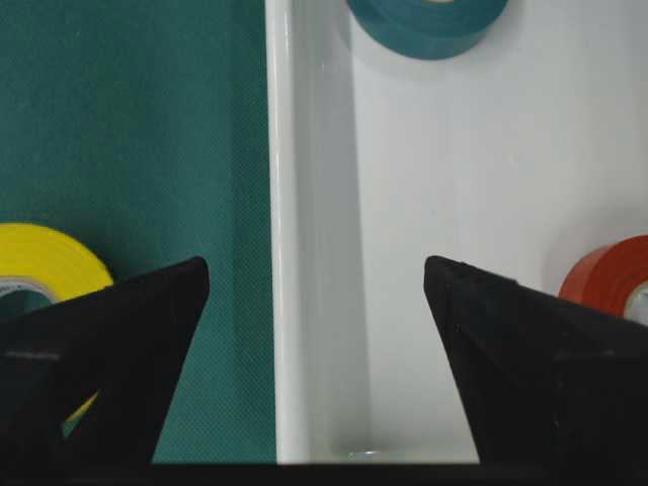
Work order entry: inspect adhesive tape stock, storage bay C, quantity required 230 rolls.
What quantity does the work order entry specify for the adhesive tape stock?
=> The work order entry specifies 230 rolls.
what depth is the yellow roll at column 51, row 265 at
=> Close to 23.2 centimeters.
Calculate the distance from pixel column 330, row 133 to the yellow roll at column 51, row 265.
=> Just about 12.3 centimeters.
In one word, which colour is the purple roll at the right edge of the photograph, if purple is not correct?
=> Red.
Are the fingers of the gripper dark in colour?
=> Yes, they are.
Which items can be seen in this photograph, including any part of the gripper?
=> Three tape rolls, a white tray, a teal surface and two gripper fingers.
